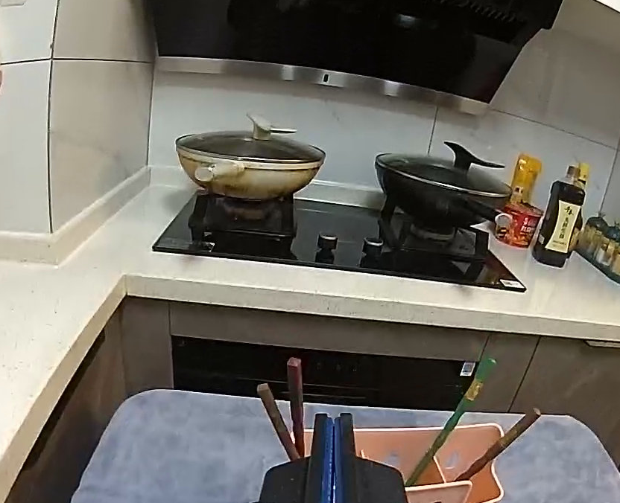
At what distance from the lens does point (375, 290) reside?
2.624ft

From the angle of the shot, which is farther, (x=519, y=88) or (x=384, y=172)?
(x=519, y=88)

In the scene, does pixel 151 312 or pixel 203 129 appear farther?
pixel 203 129

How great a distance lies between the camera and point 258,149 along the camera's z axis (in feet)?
2.92

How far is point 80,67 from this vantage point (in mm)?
721

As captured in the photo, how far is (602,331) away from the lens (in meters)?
0.81

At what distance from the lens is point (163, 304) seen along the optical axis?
2.532 ft

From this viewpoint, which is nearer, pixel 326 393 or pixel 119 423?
pixel 119 423

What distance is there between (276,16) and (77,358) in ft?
2.85

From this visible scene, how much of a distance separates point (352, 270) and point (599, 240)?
0.85 meters

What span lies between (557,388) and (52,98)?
114.8cm

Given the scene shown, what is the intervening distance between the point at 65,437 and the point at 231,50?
37.68 inches

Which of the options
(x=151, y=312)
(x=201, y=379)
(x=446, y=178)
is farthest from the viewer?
(x=446, y=178)

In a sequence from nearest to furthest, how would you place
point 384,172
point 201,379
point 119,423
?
1. point 119,423
2. point 201,379
3. point 384,172

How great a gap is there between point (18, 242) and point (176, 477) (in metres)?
0.53

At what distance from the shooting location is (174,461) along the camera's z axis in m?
0.47

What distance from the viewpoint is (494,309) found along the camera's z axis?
2.625 ft

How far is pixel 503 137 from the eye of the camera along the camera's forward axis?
4.138 feet

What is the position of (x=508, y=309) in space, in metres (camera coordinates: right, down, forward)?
(0.377, 0.104, 0.810)

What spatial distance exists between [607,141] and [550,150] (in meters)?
0.24

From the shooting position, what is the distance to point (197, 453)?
0.48 metres

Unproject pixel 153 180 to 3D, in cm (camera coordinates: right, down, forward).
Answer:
(-45.7, -21.5, 127.8)

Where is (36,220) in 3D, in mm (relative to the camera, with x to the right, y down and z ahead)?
(-482, -67, 705)
